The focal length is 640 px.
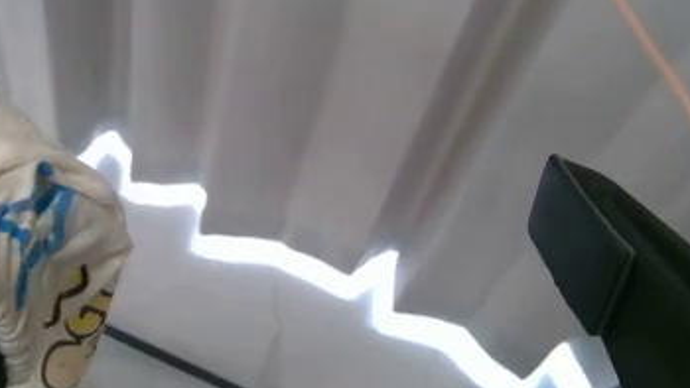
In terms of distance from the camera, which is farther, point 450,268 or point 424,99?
point 450,268

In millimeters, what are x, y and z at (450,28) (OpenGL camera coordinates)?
(129, 209, -828)

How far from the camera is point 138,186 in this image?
4.009 feet

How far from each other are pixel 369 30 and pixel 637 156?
1.221 feet

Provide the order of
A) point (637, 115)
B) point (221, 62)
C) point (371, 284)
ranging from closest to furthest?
1. point (637, 115)
2. point (221, 62)
3. point (371, 284)

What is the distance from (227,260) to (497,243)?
485mm

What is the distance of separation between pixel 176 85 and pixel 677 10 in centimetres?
71.4

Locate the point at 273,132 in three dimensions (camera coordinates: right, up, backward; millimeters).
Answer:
(-123, 102, -1056)

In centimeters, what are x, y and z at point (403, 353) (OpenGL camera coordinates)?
(10.0, -28.9, -118.2)

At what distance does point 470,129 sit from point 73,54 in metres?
0.686

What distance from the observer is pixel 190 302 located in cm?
113.5

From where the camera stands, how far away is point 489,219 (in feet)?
3.324

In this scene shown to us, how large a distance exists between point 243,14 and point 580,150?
0.493m

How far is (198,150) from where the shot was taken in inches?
45.22

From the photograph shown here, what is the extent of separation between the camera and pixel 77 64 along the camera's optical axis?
1087 mm

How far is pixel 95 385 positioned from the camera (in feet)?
3.339

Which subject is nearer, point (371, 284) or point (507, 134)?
point (507, 134)

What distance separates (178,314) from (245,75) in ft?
1.468

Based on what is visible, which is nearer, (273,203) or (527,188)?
(527,188)

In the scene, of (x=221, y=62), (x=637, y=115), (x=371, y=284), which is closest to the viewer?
(x=637, y=115)

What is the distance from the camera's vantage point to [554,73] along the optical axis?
813mm

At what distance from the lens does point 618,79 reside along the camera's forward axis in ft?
2.594

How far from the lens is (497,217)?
1006 mm
